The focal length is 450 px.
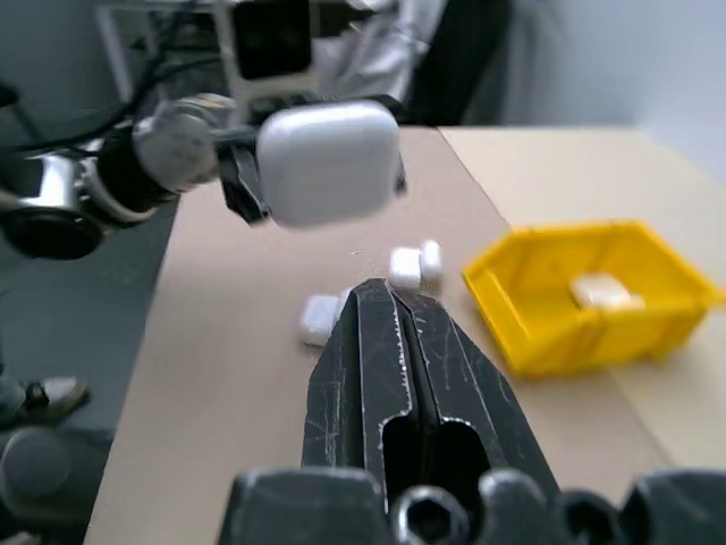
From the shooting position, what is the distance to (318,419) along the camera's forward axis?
0.060 meters

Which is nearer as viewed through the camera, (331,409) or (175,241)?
(331,409)

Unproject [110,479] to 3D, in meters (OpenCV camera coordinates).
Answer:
(-0.164, 0.138, 0.293)

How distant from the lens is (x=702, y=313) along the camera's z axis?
0.350m

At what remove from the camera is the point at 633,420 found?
34.3 centimetres

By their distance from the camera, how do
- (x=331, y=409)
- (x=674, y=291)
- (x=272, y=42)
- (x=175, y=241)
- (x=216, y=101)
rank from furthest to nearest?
(x=175, y=241) > (x=674, y=291) > (x=216, y=101) > (x=272, y=42) > (x=331, y=409)

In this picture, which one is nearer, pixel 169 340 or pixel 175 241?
pixel 169 340

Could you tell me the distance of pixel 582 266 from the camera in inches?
16.55

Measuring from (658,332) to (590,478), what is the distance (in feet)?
0.442

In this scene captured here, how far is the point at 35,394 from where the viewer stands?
97.2 cm

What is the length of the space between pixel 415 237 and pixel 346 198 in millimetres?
369

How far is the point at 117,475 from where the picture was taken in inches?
11.64

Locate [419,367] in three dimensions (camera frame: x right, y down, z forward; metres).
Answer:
(0.009, 0.014, 0.067)

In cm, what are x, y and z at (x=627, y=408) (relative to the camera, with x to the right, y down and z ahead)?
(21.5, 10.8, 35.0)

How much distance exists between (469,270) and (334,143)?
28.6 centimetres

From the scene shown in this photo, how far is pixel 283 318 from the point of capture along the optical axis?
0.410 m

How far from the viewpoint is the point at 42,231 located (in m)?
0.329

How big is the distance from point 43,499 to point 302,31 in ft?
1.499

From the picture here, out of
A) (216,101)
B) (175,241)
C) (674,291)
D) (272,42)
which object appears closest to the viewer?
(272,42)

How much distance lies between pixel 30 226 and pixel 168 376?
151mm

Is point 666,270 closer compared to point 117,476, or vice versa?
point 117,476

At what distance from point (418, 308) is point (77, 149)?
1.136 feet

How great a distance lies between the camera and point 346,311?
79mm
